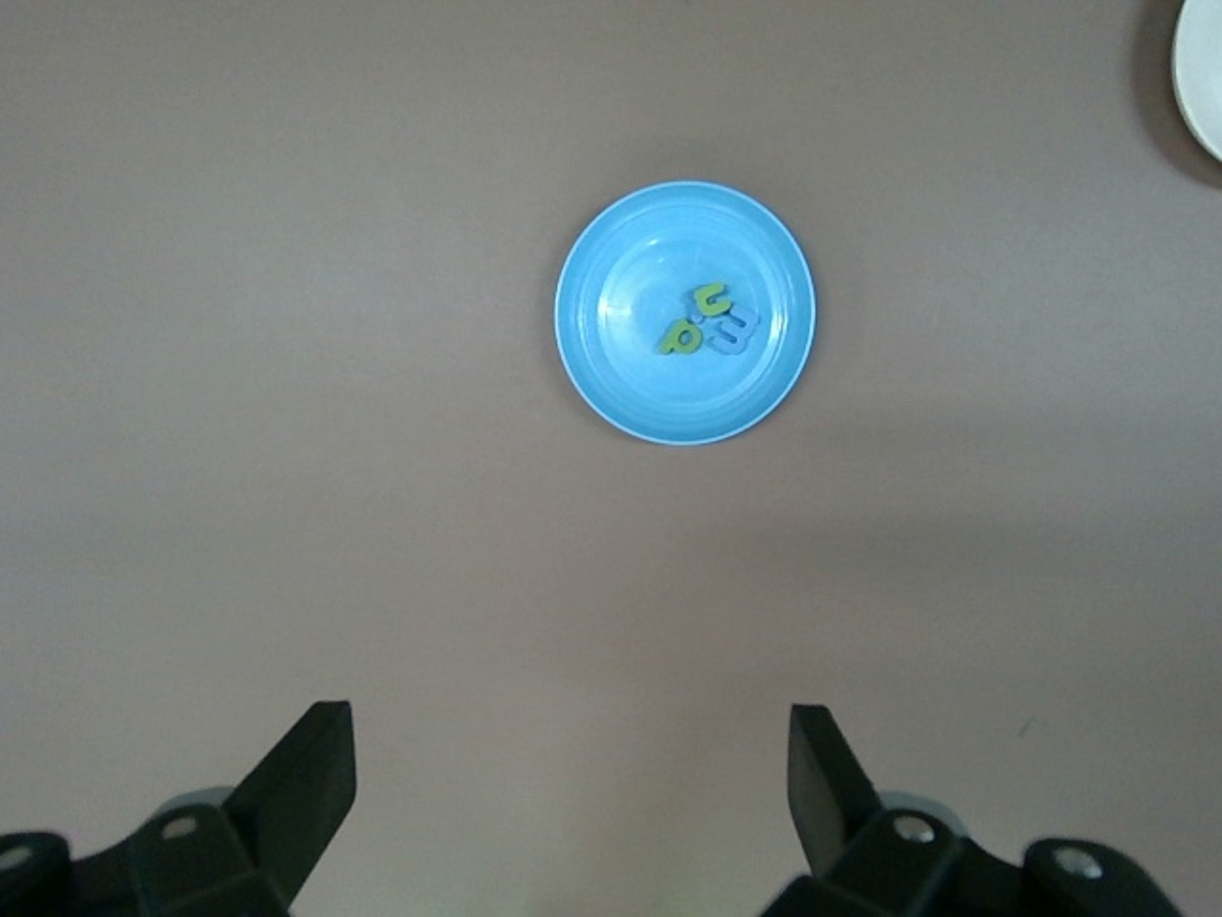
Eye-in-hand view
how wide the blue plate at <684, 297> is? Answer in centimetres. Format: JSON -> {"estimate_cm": 19.8}
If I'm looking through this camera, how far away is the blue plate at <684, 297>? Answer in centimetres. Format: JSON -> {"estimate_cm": 58.4}
